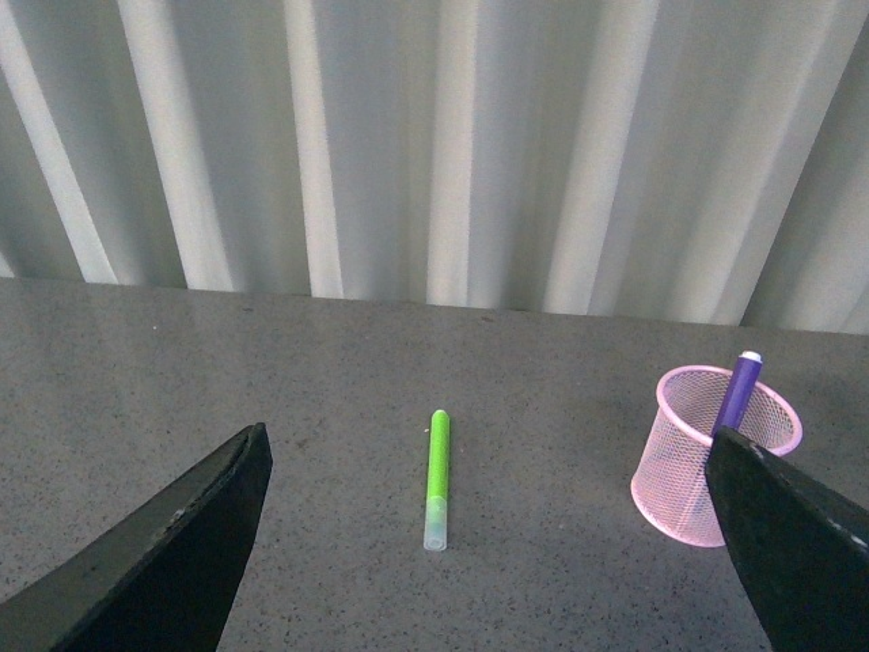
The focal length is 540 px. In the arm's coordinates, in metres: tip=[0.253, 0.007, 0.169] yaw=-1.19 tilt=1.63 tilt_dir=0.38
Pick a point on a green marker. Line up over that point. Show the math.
Green marker: pixel (439, 448)
Where the gripper would land: below the image
Error right in the image ≈ 0.004 m
Error up in the image ≈ 0.273 m
Image right, in the arm's axes = (cos(yaw), sin(yaw)) = (cos(-1.19), sin(-1.19)) = (0.372, -0.928)
Image up, in the arm's axes = (-sin(yaw), cos(yaw)) = (0.928, 0.372)
Move = error right · image right + error up · image up = 0.004 · (0.372, -0.928) + 0.273 · (0.928, 0.372) = (0.255, 0.098) m
Goal = tip + move = (0.253, 0.007) + (0.255, 0.098) = (0.508, 0.105) m
Distance to move = √(0.255² + 0.098²) = 0.273 m
Already lined up (within 0.02 m)? 0.273 ≥ 0.02, so no
